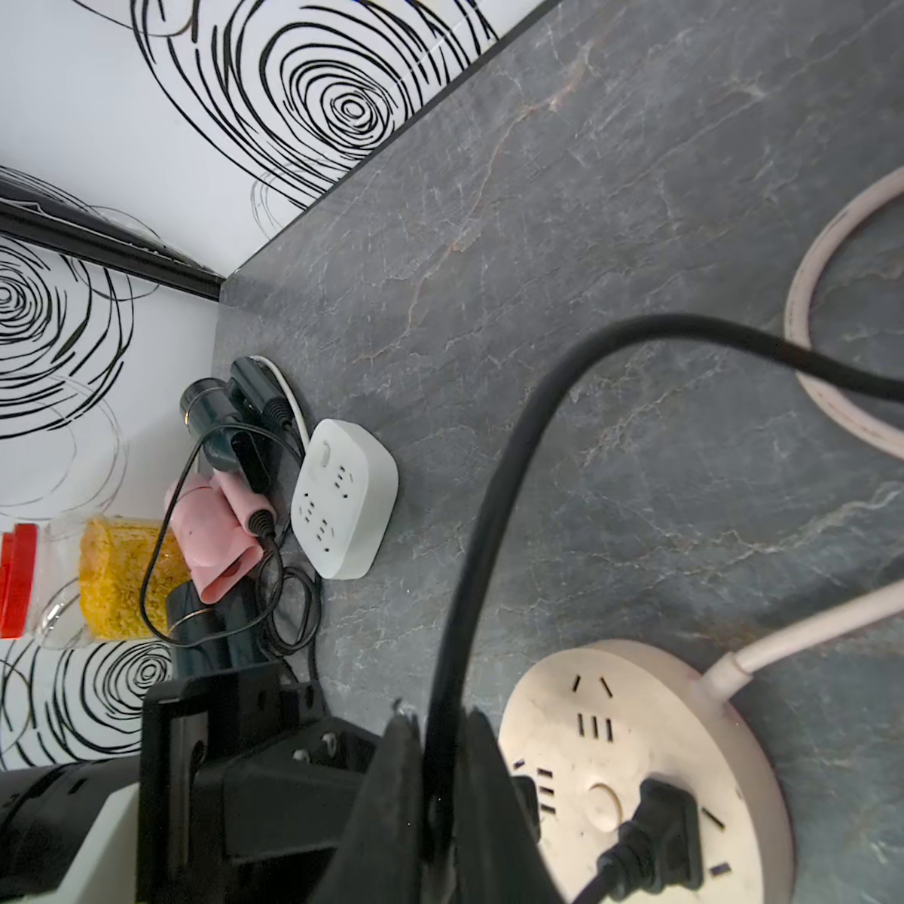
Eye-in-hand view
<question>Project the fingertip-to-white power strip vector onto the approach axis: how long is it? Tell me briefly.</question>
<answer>24.6 cm from the fingertips.</answer>
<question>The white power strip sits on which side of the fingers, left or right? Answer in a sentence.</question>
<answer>For the white power strip, it's left.</answer>
